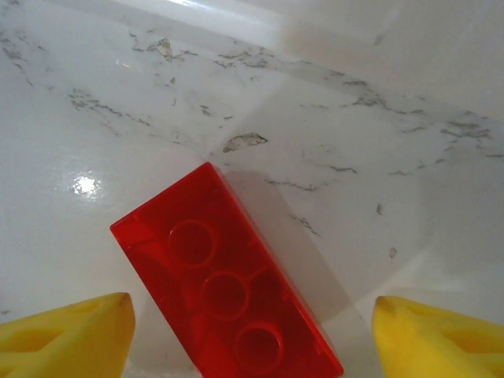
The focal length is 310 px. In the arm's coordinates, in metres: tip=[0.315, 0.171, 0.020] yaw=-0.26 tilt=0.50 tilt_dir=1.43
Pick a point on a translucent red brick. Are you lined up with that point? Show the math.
Translucent red brick: pixel (225, 283)
Spot straight below the gripper: (253, 311)
Offset right in the image ≈ -0.006 m
Offset up in the image ≈ 0.011 m
Image right, in the arm's axes = (cos(yaw), sin(yaw)) = (cos(-0.26), sin(-0.26)) = (0.966, -0.257)
Image up, in the arm's axes = (-sin(yaw), cos(yaw)) = (0.257, 0.966)
Move = offset right · image right + offset up · image up = -0.006 · (0.966, -0.257) + 0.011 · (0.257, 0.966) = (-0.003, 0.012) m
Goal = tip + move = (0.315, 0.171) + (-0.003, 0.012) = (0.312, 0.183) m
Distance to move = √((-0.003)² + 0.012²) = 0.012 m
Lined up (within 0.02 m)? 0.012 < 0.02, so yes
